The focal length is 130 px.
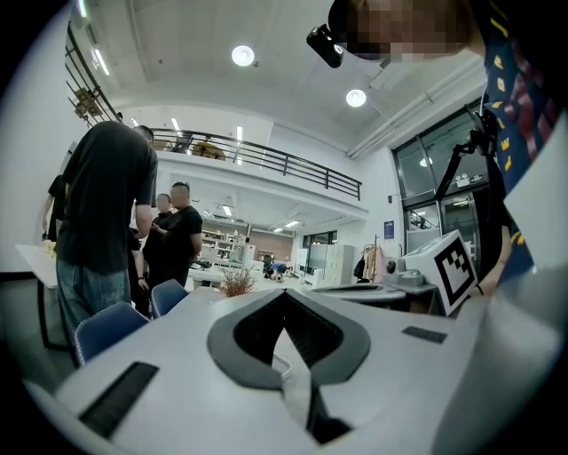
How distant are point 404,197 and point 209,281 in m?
4.892

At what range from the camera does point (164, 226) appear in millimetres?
1172

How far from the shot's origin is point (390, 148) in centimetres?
295.8

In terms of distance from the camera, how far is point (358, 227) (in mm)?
3766

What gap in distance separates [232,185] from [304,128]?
2.779 metres

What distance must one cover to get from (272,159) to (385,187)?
3045 millimetres

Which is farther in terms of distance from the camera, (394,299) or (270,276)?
(270,276)

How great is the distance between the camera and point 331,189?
11.361 ft

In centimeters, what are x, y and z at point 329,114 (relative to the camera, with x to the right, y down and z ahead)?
(135.5, -323.7, 311.6)

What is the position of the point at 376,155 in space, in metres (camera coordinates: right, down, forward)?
(2.793, -2.105, 3.251)

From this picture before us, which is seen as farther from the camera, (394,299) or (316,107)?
(316,107)

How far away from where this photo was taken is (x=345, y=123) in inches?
130.18

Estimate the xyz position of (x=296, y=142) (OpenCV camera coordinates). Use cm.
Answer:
(39.6, -237.2, 346.6)

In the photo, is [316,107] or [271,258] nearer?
[316,107]

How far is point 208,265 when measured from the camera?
13.909ft

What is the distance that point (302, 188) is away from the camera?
2935mm

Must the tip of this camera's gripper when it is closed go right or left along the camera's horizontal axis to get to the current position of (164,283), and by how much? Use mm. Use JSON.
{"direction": "left", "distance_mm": 695}

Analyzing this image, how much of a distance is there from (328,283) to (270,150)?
4.196 meters

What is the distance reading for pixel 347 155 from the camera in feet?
12.949

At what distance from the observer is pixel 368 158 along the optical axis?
3.545 meters

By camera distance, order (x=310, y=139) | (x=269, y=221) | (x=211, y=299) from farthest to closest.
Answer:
(x=269, y=221) → (x=310, y=139) → (x=211, y=299)

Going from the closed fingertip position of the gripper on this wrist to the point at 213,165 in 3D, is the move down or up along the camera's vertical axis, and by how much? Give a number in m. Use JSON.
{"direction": "up", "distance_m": 1.251}

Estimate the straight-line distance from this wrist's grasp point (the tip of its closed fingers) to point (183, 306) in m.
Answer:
0.811

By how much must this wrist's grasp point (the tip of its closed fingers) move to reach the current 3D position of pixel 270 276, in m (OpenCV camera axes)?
(-0.563, 2.177, 5.490)

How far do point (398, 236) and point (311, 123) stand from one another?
150.10 inches

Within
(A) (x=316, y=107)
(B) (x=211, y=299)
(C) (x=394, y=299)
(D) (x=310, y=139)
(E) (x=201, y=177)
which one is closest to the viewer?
(C) (x=394, y=299)

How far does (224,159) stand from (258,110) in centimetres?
173.2
